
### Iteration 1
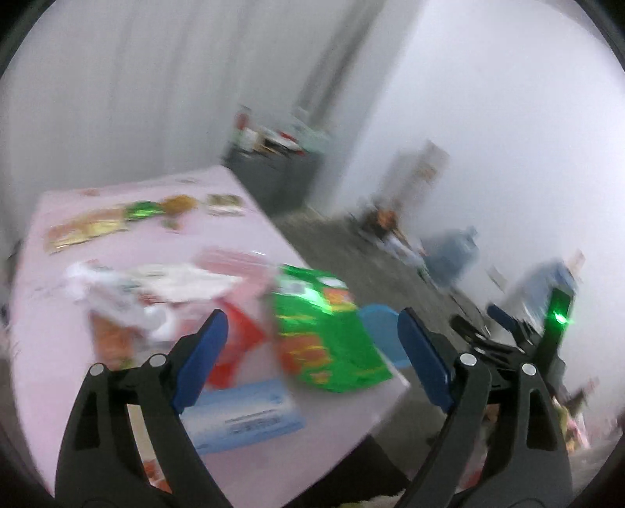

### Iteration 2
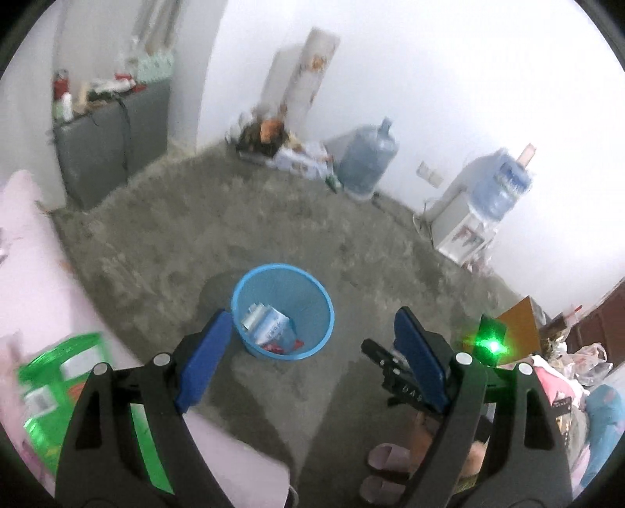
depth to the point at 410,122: 114.3 cm
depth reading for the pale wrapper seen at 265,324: 63.2 cm
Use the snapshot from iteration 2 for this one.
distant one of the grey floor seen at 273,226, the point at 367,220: The point at 367,220
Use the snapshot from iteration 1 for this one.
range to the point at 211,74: 75.8 cm
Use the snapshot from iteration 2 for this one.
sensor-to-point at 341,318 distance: 84.0 cm
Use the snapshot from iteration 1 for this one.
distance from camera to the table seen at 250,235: 51.7 cm
